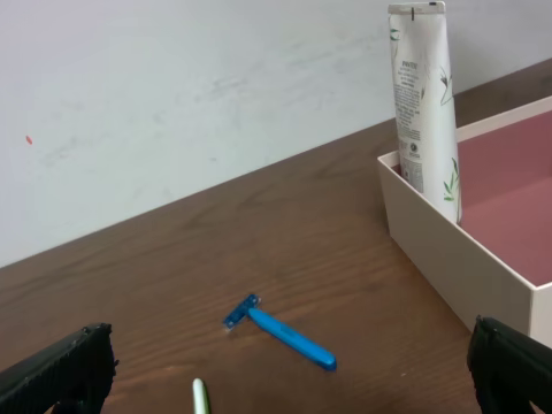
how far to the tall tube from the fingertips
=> Around 24.6 cm
